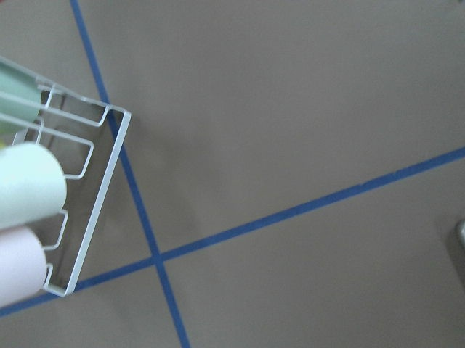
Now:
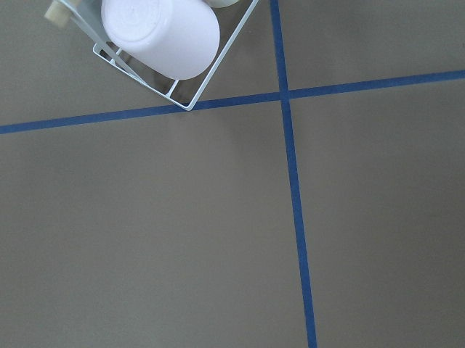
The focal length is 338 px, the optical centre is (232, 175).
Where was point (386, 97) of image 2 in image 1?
[256, 240]
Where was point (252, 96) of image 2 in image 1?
[127, 266]
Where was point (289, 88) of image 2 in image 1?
[160, 251]
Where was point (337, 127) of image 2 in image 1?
[215, 283]
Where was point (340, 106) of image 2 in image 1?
[213, 260]
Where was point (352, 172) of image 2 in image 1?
[240, 328]
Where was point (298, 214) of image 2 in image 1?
out of view
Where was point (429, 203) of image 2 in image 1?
out of view
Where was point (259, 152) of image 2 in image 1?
[144, 323]
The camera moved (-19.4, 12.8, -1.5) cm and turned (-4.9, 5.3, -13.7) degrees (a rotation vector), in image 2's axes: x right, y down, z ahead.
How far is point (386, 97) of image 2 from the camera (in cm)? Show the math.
In image 1: (256, 240)
Lens distortion: small
Corrected for the turn = (256, 240) rotated by (4.9, -5.3, 13.7) degrees = (212, 211)
Parallax in x = 212 - 386 = -174 px
Pixels from centre = 212 - 232 = -20 px
Depth = (focal length * move right - pixels from centre * move ahead) / parallax = (338 * (-19.4) - (-20) * (-1.5)) / (-174) = (-6557.2 - 30) / (-174) = -6587.2 / (-174) = 37.9 cm
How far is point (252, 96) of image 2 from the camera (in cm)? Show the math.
In image 1: (127, 266)
Lens distortion: small
Corrected for the turn = (127, 266) rotated by (4.9, -5.3, 13.7) degrees = (78, 207)
Parallax in x = 78 - 252 = -174 px
Pixels from centre = 78 - 232 = -154 px
Depth = (focal length * move right - pixels from centre * move ahead) / parallax = (338 * (-19.4) - (-154) * (-1.5)) / (-174) = (-6557.2 - 231) / (-174) = -6788.2 / (-174) = 39.0 cm
